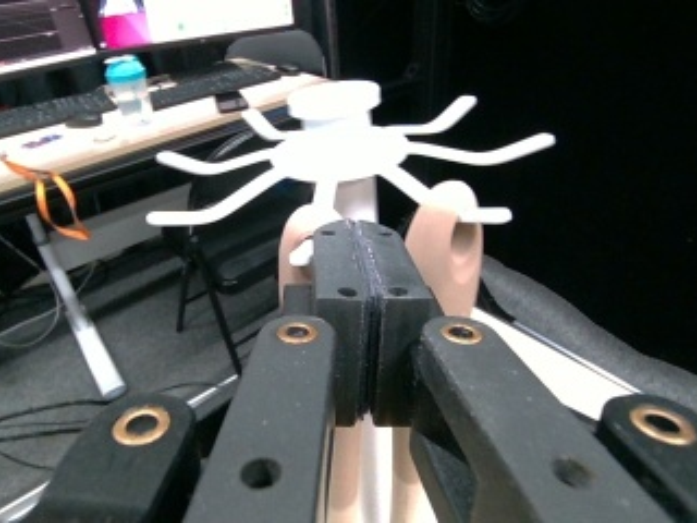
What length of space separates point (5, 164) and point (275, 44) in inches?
40.95

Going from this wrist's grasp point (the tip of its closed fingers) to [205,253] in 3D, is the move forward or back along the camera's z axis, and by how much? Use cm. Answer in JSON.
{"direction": "forward", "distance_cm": 112.1}

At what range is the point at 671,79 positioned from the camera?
1020 mm

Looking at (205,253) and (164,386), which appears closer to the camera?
(205,253)

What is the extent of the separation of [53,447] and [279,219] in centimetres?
91.0

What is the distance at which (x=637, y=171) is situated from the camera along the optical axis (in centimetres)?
114.8

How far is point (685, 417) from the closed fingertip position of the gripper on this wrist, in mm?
66

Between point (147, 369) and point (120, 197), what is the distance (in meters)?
0.62

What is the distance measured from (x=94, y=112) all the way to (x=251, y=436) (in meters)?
1.43

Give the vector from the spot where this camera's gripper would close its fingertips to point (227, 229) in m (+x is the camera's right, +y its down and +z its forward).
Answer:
(-0.350, -0.092, 1.223)

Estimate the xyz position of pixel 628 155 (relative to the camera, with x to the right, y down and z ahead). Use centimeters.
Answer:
(65.8, -24.9, 115.1)

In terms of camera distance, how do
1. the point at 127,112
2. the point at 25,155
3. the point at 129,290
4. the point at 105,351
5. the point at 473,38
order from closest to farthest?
the point at 25,155 < the point at 127,112 < the point at 473,38 < the point at 105,351 < the point at 129,290

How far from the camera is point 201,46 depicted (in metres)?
1.55

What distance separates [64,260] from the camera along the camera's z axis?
1.52m

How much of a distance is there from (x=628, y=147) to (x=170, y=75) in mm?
1367

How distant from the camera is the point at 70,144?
1.08 metres

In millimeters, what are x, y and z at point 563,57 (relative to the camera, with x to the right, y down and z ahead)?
(517, -494, 1172)

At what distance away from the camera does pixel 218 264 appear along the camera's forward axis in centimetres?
121.5

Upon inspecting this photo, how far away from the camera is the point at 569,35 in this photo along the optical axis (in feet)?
3.73

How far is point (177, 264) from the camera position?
2000 mm

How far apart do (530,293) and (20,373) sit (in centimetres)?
170.1

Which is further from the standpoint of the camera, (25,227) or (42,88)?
(25,227)

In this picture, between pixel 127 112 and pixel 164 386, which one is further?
pixel 164 386

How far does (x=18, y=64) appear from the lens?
4.042 feet

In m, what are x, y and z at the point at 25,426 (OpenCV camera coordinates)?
(-0.960, 0.489, 1.336)

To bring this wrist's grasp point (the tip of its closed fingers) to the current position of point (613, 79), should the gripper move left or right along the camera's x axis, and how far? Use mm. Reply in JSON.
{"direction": "right", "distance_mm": 597}

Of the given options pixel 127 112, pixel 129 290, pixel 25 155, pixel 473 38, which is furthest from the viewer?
pixel 129 290
